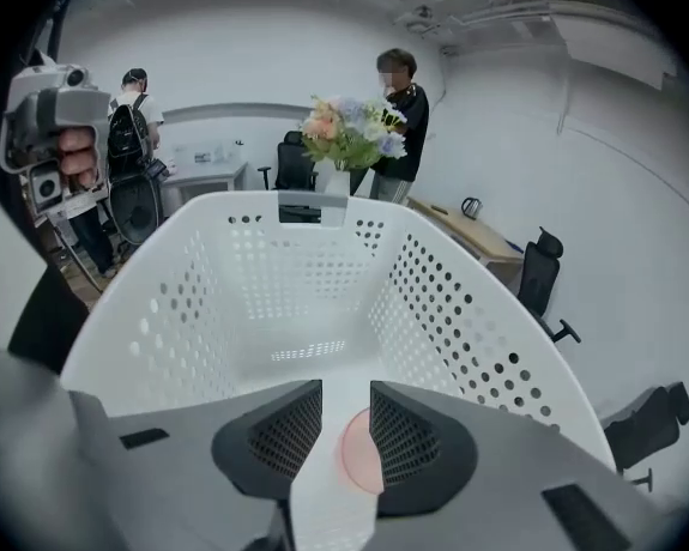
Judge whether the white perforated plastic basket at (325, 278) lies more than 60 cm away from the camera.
no
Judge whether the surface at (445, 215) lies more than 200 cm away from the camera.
no
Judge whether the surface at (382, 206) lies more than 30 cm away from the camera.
no
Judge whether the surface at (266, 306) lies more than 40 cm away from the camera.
no
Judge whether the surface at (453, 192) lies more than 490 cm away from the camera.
no
